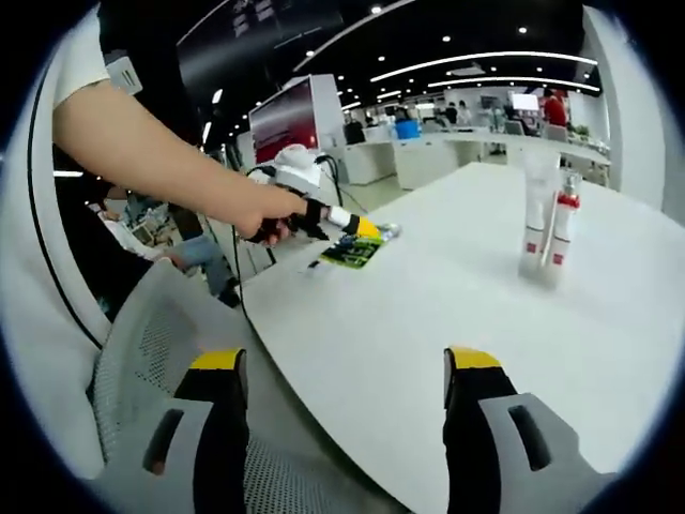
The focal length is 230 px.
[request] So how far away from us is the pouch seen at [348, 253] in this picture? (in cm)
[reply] 44.6 centimetres
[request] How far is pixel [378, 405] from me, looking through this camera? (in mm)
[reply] 181 millimetres
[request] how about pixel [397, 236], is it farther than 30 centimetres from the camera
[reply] Yes
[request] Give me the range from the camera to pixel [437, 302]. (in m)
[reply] 0.280 metres
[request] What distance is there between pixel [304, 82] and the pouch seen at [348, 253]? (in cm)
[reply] 48.5 centimetres
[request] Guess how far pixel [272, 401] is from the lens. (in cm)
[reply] 20.6 centimetres
